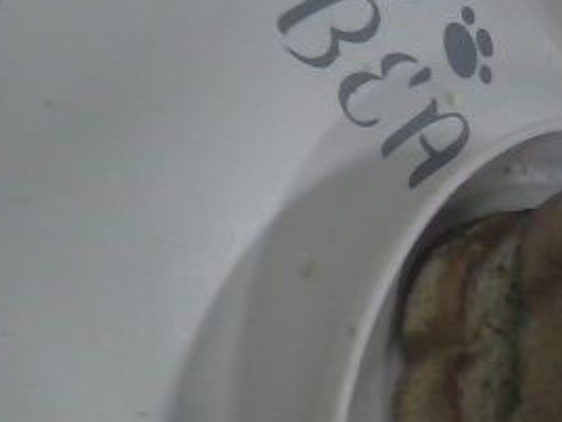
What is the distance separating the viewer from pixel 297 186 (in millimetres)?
220

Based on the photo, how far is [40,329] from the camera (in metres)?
0.18

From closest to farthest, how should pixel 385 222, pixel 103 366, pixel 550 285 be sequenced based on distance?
pixel 103 366
pixel 550 285
pixel 385 222

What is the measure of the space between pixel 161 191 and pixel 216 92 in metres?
0.03

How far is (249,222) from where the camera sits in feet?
0.69

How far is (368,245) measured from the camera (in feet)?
0.76

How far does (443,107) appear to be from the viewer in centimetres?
25.3

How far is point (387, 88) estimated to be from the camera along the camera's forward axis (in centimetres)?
24.1

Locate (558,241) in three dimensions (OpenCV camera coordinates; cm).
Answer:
(5.7, 0.6, 20.6)

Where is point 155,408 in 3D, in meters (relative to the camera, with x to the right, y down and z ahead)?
(-0.025, 0.039, 0.190)

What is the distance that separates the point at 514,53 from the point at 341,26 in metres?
0.06

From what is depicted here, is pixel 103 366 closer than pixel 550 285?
Yes

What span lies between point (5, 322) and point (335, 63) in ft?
0.33

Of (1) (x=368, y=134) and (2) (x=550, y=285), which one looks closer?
(2) (x=550, y=285)

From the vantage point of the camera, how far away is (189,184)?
202mm

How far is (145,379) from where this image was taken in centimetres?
19.0

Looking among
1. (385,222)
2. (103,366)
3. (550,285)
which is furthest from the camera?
(385,222)

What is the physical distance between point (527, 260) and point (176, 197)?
0.08 meters

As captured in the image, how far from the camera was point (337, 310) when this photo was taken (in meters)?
0.22

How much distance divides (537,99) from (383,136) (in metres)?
0.06

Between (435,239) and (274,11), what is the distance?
0.07 meters

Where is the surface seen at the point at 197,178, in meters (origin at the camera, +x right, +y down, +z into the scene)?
(-0.018, -0.007, 0.204)
